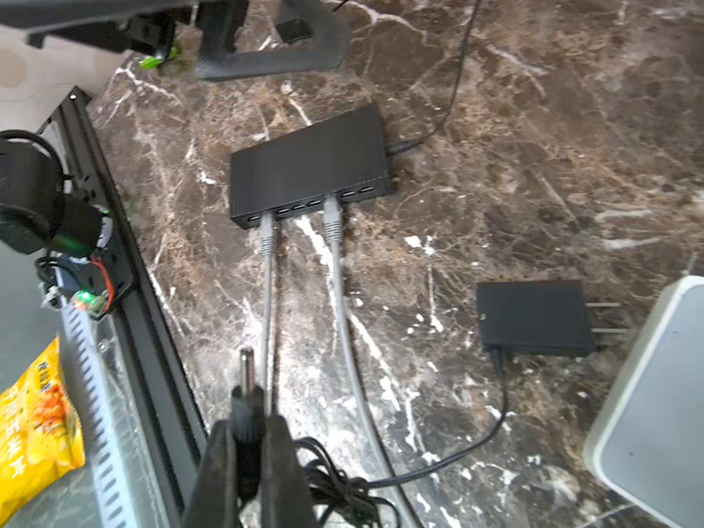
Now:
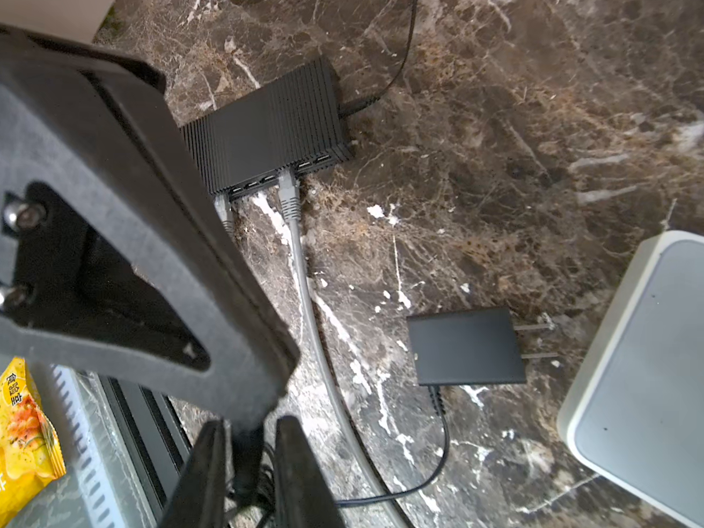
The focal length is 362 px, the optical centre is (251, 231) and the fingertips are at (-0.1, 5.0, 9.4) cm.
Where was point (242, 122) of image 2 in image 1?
[293, 150]
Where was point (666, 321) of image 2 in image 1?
[688, 356]
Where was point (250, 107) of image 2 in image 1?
[302, 138]
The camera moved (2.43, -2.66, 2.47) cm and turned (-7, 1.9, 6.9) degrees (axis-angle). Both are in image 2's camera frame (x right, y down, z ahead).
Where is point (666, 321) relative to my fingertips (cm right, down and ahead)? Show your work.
Same point in image 1: (688, 356)
Lens distortion: small
Corrected for the turn = (688, 356) rotated by (7, -1.9, -6.9) degrees = (658, 256)
Shift in y = 256 - 321 = -65 px
Pixels from centre = 256 - 231 = 25 px
Depth = (focal length * move down - pixels from centre * move ahead) / shift = (362 * (-2.66) - 25 * 2.47) / (-65) = (-962.92 - 61.75) / (-65) = -1024.67 / (-65) = 15.8 cm
Right of the camera ≈ 18.2 cm
Down from the camera ≈ 3.7 cm
Offset = (right, down, depth) - fingertips = (18.2, 3.7, 15.8) - (-0.1, 5.0, 9.4) = (18.3, -1.3, 6.4) cm
Would the fingertips close on that exact spot? no
